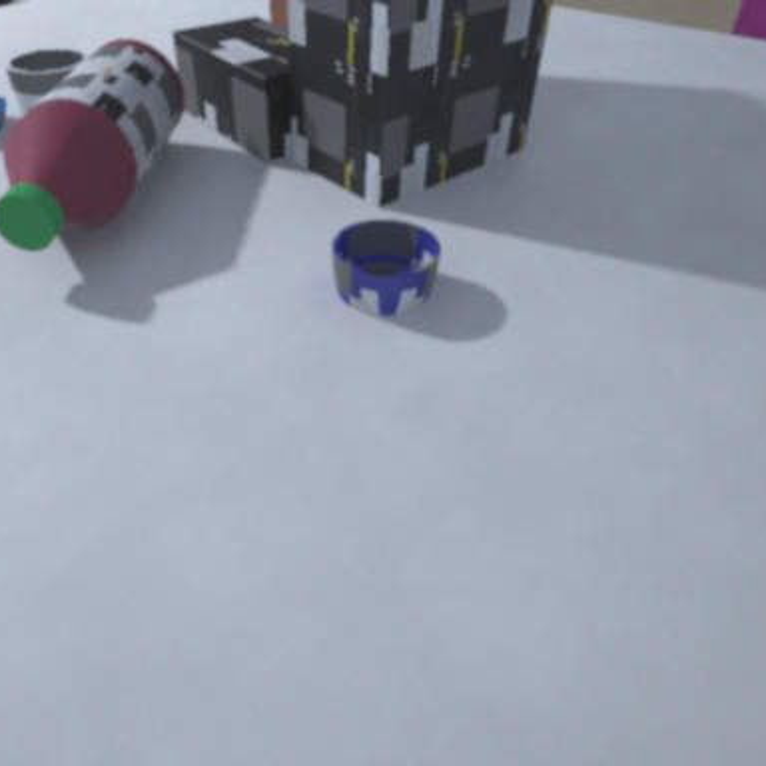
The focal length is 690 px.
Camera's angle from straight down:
49 degrees
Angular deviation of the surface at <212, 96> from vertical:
0 degrees
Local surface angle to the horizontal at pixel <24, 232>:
90 degrees
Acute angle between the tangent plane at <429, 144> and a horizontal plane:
90 degrees
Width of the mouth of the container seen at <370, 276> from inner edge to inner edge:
1.9 inches
